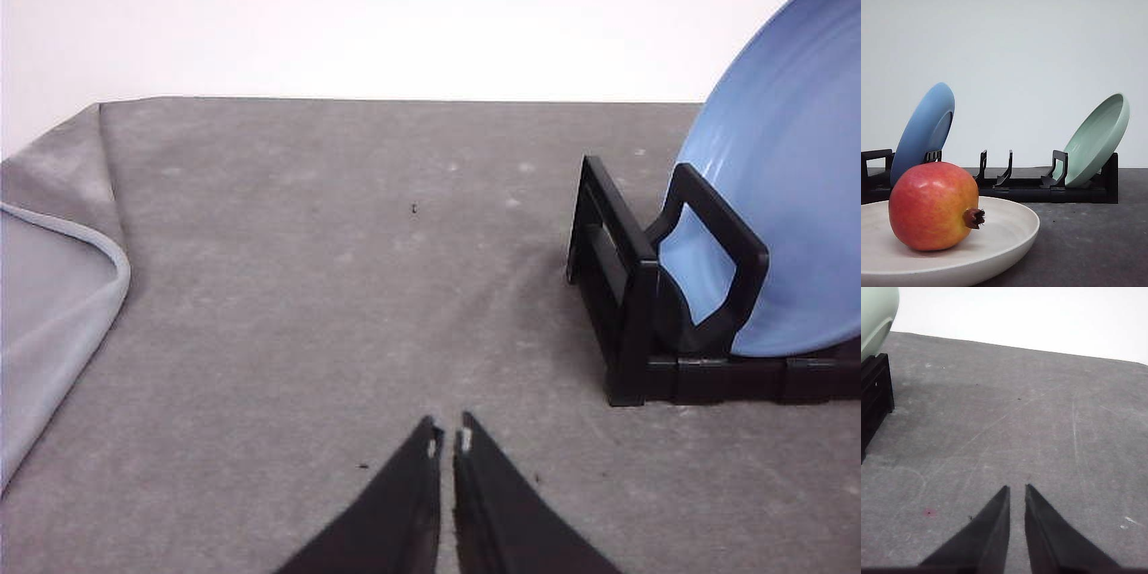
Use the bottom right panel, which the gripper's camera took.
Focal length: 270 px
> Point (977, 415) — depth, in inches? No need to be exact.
16 inches or so.
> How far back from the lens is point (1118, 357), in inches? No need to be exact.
The camera is 28 inches from point (1118, 357).
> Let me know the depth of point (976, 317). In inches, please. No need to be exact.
Looks like 26 inches.
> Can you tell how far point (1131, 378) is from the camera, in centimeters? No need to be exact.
Close to 61 centimeters.
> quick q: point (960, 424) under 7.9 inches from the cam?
no
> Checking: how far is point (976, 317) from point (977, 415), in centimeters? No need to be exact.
My estimate is 37 centimeters.
